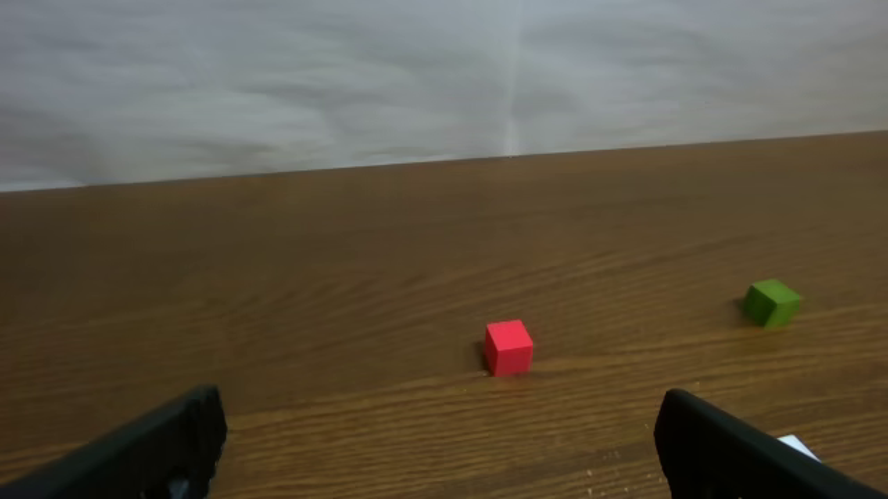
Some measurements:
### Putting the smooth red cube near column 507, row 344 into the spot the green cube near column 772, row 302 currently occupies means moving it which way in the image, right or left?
right

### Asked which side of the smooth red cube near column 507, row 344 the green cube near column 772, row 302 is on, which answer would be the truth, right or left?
right

